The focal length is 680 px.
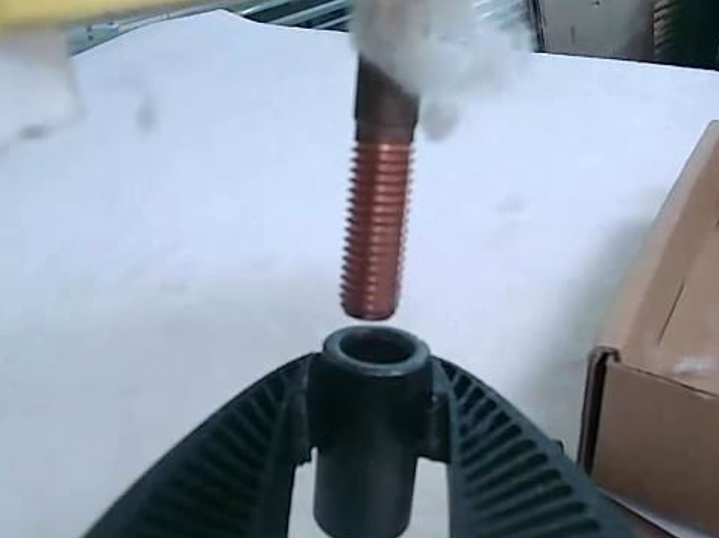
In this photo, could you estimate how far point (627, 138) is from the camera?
34.9cm

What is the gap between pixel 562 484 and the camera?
8.9cm

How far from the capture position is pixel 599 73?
1.438 feet

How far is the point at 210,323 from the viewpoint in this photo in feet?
0.84

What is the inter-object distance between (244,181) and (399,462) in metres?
0.26

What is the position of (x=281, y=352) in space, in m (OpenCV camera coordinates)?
(-0.027, 0.029, 0.236)

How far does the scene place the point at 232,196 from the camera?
0.34 meters

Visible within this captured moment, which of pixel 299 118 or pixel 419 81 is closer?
pixel 419 81

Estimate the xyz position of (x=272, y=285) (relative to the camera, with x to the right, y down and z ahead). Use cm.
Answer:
(-3.4, 0.7, 27.1)

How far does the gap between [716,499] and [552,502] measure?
84 mm

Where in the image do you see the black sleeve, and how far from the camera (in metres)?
[372, 444], 0.115 metres

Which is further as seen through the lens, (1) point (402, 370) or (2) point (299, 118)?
(2) point (299, 118)

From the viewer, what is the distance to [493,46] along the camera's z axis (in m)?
0.09

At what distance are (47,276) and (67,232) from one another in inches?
1.57

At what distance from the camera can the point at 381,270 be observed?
9.9 cm

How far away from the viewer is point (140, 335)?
25.3cm

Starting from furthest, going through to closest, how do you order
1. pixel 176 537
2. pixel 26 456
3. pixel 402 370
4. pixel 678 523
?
pixel 26 456, pixel 678 523, pixel 402 370, pixel 176 537

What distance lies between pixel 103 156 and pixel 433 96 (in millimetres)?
358
